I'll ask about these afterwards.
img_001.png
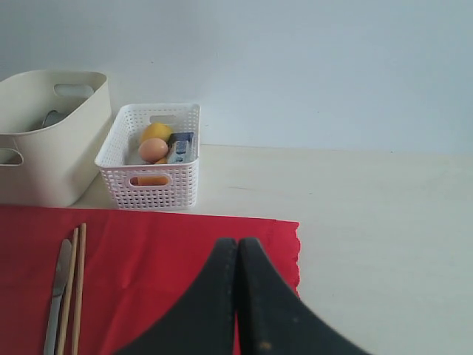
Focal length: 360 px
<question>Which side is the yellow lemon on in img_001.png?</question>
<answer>left</answer>
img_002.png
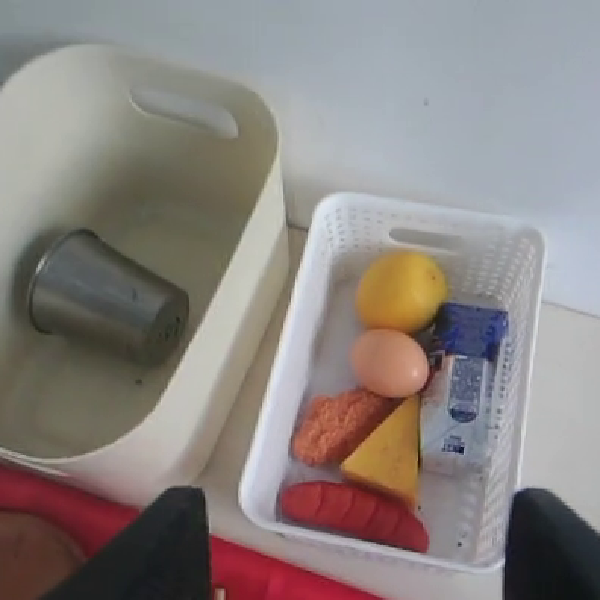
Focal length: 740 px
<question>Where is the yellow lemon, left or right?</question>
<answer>right</answer>
